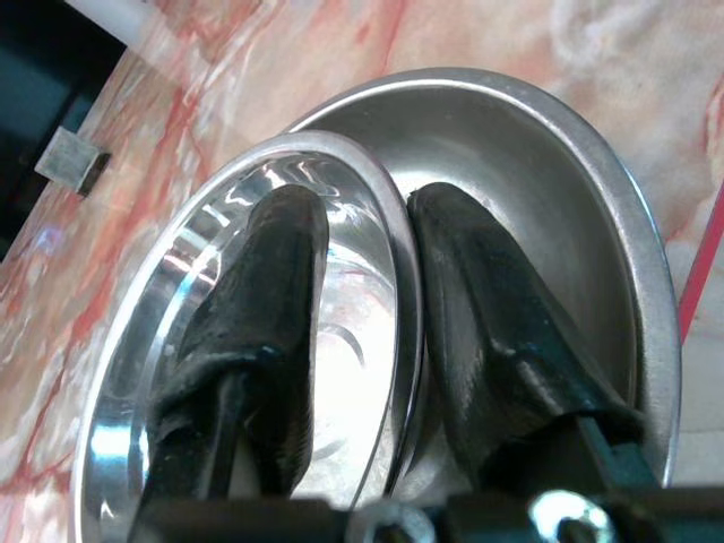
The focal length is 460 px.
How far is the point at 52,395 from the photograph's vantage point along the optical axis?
14.85 inches

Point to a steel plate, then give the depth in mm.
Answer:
(589, 238), 109 mm

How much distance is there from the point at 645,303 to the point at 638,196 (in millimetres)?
28

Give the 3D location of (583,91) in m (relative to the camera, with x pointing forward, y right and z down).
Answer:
(0.149, 0.073, -0.057)

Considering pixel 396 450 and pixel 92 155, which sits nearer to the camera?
pixel 396 450

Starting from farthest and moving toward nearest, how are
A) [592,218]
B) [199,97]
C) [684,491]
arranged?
1. [199,97]
2. [592,218]
3. [684,491]

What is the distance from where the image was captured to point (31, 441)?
0.372m

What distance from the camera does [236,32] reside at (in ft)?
1.350

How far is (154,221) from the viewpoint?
366 millimetres

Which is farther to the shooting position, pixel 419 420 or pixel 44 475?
pixel 44 475

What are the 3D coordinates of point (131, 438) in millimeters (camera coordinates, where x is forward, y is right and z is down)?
(164, -83, 63)

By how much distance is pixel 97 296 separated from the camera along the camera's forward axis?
0.390 metres

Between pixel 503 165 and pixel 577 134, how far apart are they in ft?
0.084

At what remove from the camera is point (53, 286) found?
19.65 inches

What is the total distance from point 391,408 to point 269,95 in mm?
274

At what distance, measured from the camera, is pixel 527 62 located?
170 millimetres

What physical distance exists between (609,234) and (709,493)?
59mm

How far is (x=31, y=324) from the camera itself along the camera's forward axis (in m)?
0.504
